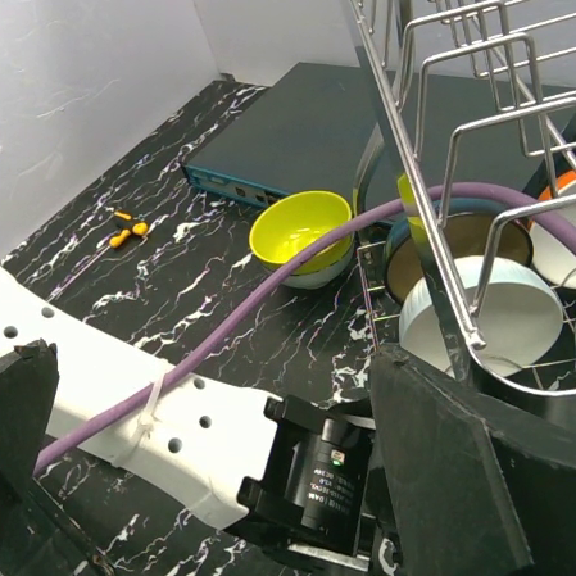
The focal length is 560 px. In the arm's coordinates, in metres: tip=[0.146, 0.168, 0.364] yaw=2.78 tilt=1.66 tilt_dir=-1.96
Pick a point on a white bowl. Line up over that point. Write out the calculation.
White bowl: pixel (522, 307)
Spot straight below the gripper: (336, 568)
Gap right in the picture ~ 0.154 m
Gap up in the picture ~ 0.186 m
Picture right, in the arm's axes = (cos(yaw), sin(yaw)) = (cos(2.78), sin(2.78)) = (-0.935, 0.354)
Picture up, in the arm's axes = (-sin(yaw), cos(yaw)) = (-0.354, -0.935)
Move = gap right * picture right + gap up * picture up = 0.154 * (-0.935, 0.354) + 0.186 * (-0.354, -0.935) = (-0.210, -0.119) m
Target = tip + move = (0.146, 0.168) + (-0.210, -0.119) = (-0.064, 0.049) m
Length of the move = sqrt((-0.210)**2 + (-0.119)**2) = 0.241 m
Lined up to begin with (within 0.02 m)? 0.241 >= 0.02, so no
